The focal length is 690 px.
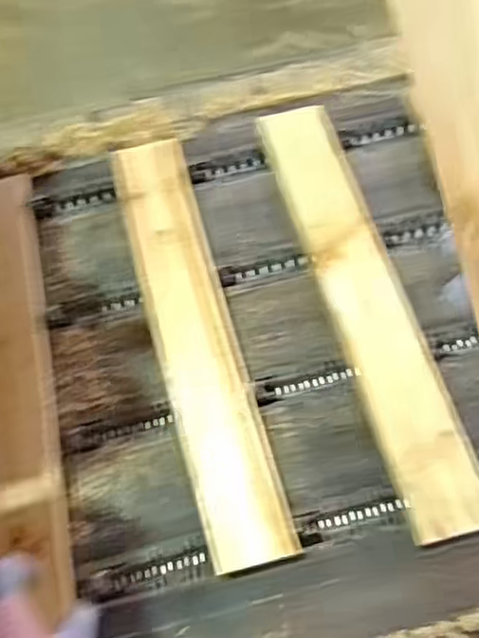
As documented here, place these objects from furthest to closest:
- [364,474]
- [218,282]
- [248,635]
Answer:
[218,282] → [364,474] → [248,635]

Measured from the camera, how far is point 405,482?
55.1 centimetres

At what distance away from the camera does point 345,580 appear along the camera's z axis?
1.721ft

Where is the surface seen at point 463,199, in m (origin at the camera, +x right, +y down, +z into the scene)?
(0.079, -0.042, 0.255)

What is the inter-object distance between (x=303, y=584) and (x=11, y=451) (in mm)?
253

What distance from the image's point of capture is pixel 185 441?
1.840 feet

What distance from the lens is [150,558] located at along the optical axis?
1.721 ft

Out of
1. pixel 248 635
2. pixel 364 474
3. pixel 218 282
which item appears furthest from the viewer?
pixel 218 282

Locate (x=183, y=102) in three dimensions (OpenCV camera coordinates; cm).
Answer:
(-6.3, -23.8, 78.5)

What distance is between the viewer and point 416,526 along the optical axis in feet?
1.763

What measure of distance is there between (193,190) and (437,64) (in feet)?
1.553

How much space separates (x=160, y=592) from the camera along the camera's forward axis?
0.512m

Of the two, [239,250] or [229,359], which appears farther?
[239,250]

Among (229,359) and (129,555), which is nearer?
(129,555)

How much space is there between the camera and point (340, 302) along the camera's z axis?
618 millimetres

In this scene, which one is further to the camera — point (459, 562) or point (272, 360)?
point (272, 360)

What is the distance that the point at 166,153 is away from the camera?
0.724m

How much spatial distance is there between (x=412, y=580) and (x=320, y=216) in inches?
13.45

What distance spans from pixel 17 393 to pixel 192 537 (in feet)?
0.624

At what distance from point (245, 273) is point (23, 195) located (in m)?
0.236

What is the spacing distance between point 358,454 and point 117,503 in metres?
0.200

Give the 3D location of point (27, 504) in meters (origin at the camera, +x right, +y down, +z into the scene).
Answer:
(-0.166, 0.145, 0.525)

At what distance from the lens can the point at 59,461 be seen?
55.2 centimetres
